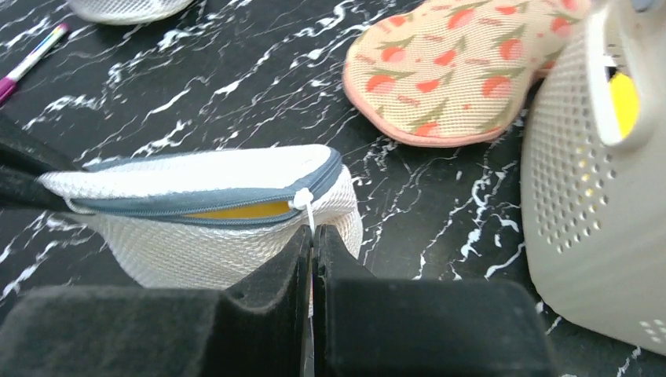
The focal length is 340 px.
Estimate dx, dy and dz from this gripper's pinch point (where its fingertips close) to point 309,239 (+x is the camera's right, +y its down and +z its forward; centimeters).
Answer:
(-0.1, 0.1, -2.3)

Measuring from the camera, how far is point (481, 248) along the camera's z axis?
28.7 cm

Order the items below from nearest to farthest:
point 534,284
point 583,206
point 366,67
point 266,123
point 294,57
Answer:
point 583,206, point 534,284, point 366,67, point 266,123, point 294,57

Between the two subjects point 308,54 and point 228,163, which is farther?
point 308,54

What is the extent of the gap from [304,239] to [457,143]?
219mm

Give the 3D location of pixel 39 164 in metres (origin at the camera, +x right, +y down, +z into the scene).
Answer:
(-0.126, -0.012, 0.144)

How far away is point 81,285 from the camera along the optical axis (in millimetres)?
284

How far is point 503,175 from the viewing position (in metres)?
0.319

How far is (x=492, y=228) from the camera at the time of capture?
0.295 meters

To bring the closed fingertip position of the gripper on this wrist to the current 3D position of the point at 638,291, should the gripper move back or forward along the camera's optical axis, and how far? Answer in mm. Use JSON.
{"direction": "forward", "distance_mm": 27}

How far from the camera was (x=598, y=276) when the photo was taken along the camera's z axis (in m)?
0.196

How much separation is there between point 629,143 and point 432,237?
0.155m

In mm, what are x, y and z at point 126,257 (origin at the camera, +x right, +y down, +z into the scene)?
(-105, 33, 171)

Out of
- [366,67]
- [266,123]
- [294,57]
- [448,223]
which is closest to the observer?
[448,223]

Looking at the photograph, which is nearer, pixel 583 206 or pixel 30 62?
pixel 583 206

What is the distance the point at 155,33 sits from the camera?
435 mm

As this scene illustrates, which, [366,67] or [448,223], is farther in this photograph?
[366,67]

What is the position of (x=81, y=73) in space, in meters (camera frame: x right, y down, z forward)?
(-0.303, -0.142, 0.405)

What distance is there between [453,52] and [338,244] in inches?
11.56

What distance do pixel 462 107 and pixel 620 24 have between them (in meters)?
0.118

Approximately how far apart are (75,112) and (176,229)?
1.097 feet

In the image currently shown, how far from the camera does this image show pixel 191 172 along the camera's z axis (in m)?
0.141

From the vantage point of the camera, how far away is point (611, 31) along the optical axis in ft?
0.693

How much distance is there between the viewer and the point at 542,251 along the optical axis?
24.9 centimetres

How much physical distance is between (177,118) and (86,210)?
24.5cm

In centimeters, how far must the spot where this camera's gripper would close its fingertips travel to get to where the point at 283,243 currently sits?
1.5

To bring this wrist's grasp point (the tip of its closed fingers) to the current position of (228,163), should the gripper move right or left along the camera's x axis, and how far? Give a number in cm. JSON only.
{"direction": "left", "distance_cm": 3.6}
